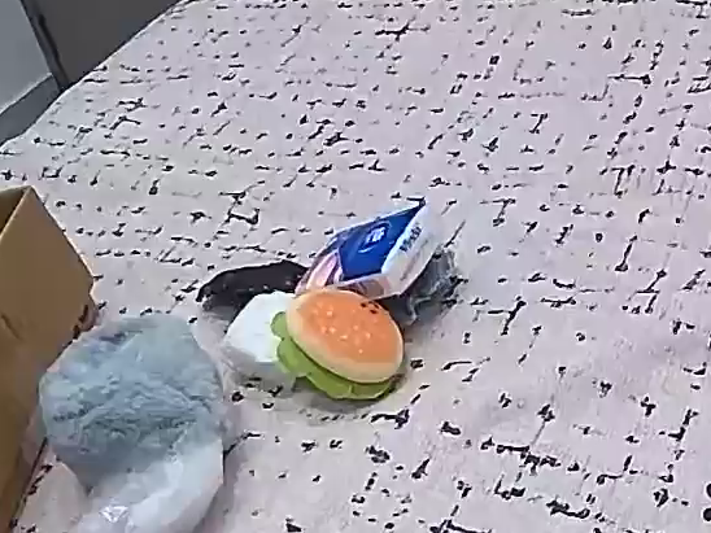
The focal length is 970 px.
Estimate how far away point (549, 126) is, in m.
0.58
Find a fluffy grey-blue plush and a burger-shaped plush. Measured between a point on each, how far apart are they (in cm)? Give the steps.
Fluffy grey-blue plush: at (132, 389), depth ≈ 42.4 cm
Burger-shaped plush: at (341, 343), depth ≈ 43.6 cm
Difference across the image ≈ 9.5 cm
Depth difference = 43.6 − 42.4 = 1.2 cm
Straight-line distance = √(difference across the image² + depth difference²) = √(9.5² + 1.2²) = 9.6 cm
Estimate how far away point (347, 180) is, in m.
0.60
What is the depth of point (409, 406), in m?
0.43
